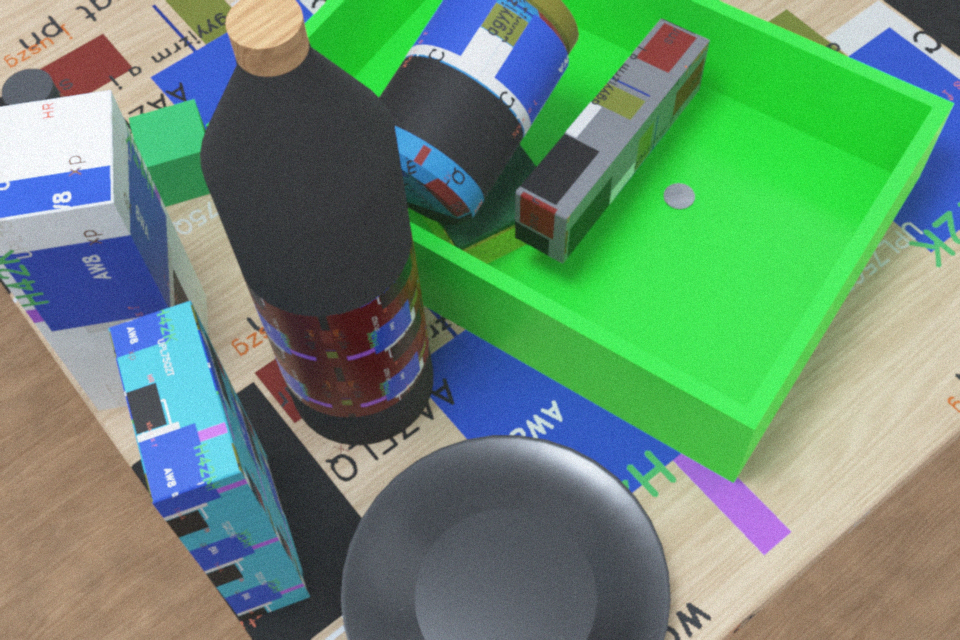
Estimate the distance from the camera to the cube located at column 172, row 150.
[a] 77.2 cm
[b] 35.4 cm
[a] 77.2 cm
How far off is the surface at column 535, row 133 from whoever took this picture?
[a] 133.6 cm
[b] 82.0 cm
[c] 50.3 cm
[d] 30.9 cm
[b] 82.0 cm
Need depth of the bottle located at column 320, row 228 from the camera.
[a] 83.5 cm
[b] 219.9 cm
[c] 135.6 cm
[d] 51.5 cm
[d] 51.5 cm
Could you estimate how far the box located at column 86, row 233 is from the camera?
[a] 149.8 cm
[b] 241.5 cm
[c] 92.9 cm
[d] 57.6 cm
[d] 57.6 cm
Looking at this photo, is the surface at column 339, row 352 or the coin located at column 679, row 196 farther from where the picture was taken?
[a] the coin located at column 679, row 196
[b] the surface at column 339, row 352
[a] the coin located at column 679, row 196
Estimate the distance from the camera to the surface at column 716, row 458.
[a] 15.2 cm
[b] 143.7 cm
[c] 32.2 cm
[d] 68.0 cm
[d] 68.0 cm
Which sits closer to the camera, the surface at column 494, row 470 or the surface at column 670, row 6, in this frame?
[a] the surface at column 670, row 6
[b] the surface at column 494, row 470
[b] the surface at column 494, row 470
